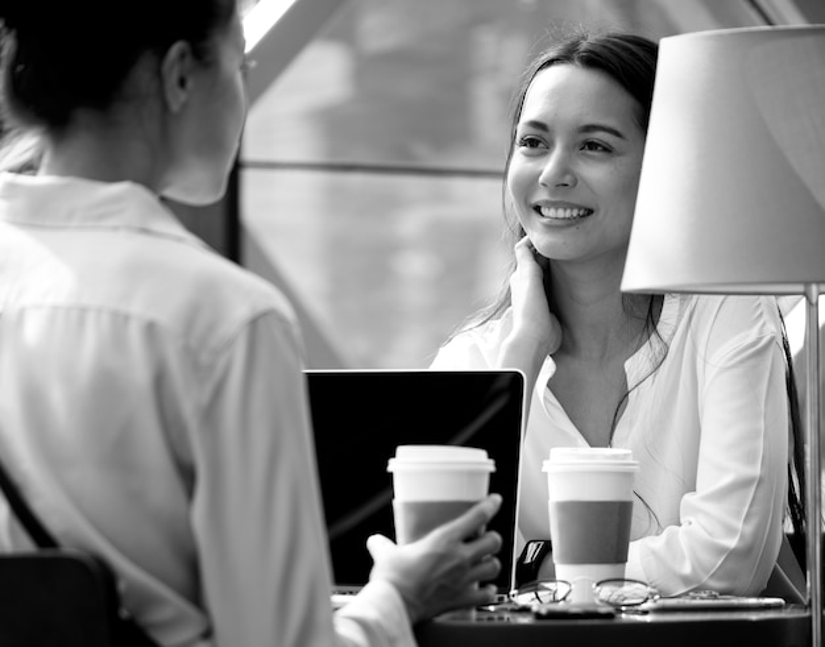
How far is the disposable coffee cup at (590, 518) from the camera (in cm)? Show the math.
Opposite edges: (591, 447), (586, 590)
True span ≈ 13.9 cm
Span in the image = sqrt((591 - 586)^2 + (590 - 447)^2) = 143 px
Focal length ≈ 2570 px
Distance = focal length * true span / span in the image = 2570 * 13.9 / 143 = 249.8 cm
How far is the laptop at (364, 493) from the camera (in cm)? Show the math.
Opposite edges: (355, 371), (355, 590)
True span ≈ 22.2 cm
Span in the image = 590 - 371 = 219 px
Distance = focal length * true span / span in the image = 2570 * 22.2 / 219 = 260.5 cm
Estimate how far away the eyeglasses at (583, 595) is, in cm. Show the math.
Opposite edges: (510, 594), (657, 593)
True span ≈ 14.1 cm
Span in the image = sqrt((657 - 510)^2 + (594 - 593)^2) = 147 px
Distance = focal length * true span / span in the image = 2570 * 14.1 / 147 = 246.5 cm
